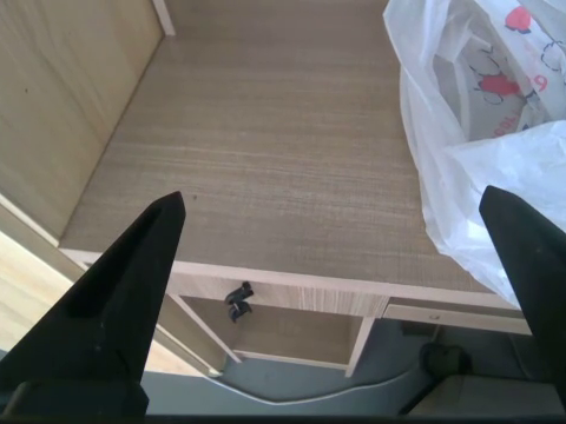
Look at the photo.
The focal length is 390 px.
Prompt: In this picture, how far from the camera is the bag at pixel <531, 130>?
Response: About 8.4 inches

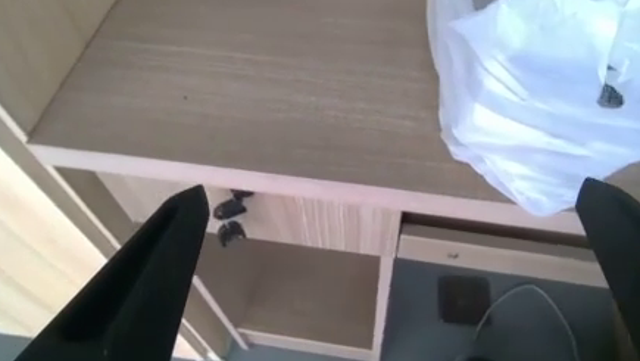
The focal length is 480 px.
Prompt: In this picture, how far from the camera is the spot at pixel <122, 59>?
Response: About 17.9 inches

